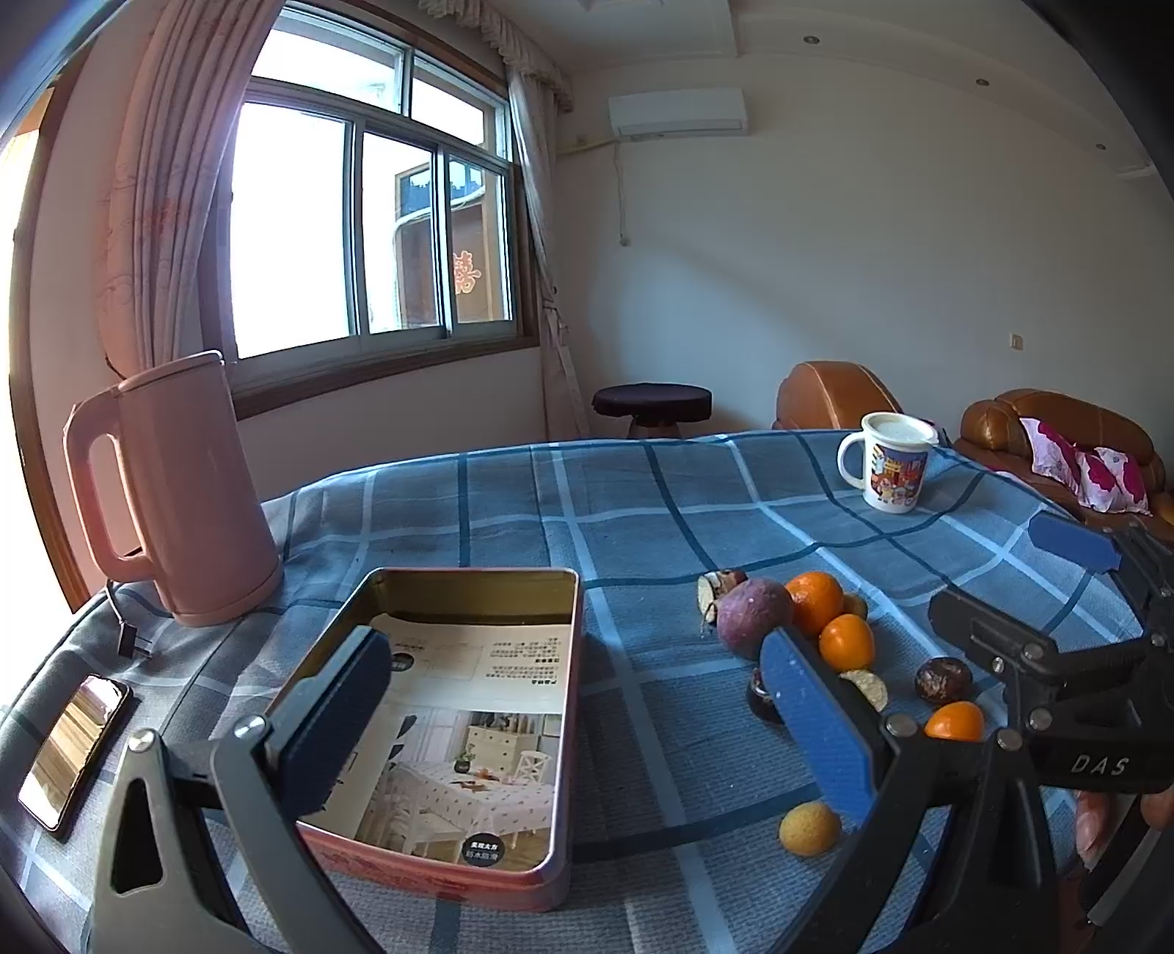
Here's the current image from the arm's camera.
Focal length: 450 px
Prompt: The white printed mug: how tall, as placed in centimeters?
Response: 9.0cm

